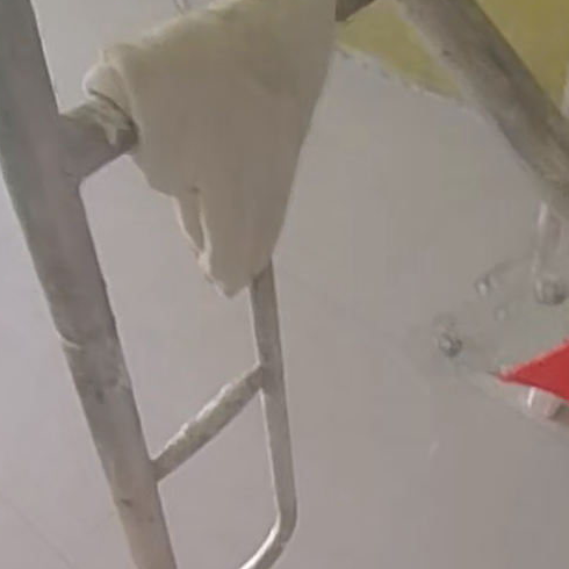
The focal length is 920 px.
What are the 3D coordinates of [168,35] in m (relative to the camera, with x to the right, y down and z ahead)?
(-0.076, -0.163, 0.599)

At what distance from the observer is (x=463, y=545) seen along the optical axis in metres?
1.389

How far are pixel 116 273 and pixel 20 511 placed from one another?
816mm

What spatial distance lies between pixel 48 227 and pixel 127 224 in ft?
1.511

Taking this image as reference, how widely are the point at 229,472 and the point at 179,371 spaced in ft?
0.999

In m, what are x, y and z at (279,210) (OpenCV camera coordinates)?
(-0.004, -0.058, 0.720)

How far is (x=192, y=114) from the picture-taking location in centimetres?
59.9

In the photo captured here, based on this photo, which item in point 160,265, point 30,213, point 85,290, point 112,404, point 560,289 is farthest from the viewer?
point 160,265

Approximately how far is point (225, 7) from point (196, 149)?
0.103 metres

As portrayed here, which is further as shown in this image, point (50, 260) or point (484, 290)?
point (50, 260)

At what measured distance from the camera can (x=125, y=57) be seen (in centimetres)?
58.8

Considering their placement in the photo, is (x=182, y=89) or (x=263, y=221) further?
(x=263, y=221)

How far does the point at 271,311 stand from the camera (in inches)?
34.08

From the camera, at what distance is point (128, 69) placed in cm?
58.0

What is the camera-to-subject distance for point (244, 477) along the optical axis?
1.370 metres

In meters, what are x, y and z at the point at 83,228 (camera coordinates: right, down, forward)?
(-0.136, -0.038, 0.617)

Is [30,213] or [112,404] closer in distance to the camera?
[30,213]

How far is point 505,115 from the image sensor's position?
0.296m

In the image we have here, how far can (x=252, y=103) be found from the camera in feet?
2.091

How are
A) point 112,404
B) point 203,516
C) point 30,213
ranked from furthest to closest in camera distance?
point 203,516 → point 112,404 → point 30,213

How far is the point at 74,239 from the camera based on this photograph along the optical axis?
2.017ft

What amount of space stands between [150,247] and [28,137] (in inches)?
20.83

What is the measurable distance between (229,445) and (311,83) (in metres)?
0.788
